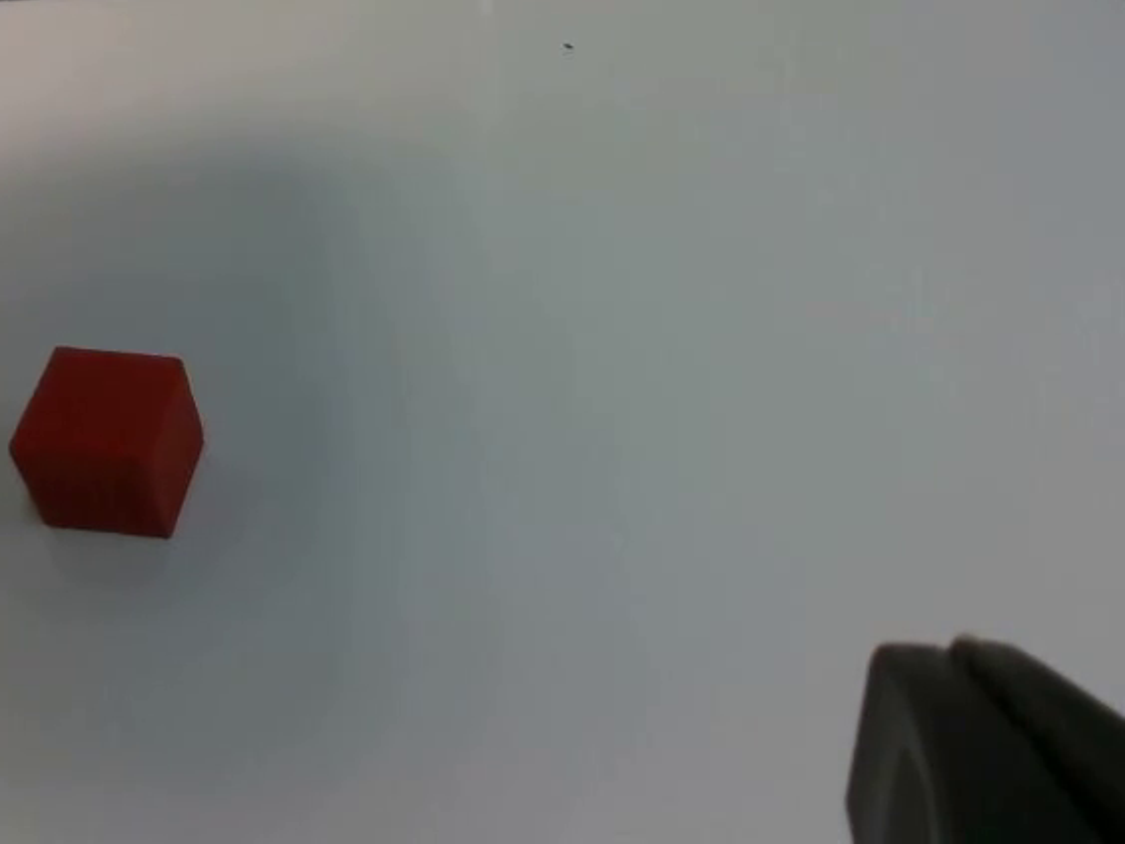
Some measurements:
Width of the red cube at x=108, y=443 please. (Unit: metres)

Something like 0.071 m.

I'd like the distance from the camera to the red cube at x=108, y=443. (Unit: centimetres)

Depth: 42.2 cm.

